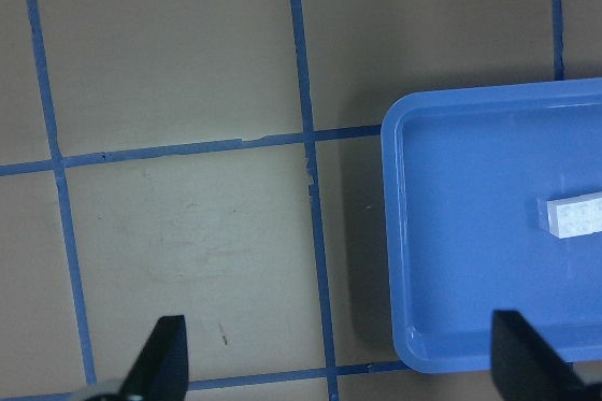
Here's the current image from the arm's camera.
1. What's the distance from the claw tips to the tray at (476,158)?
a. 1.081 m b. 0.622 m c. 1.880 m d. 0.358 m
d
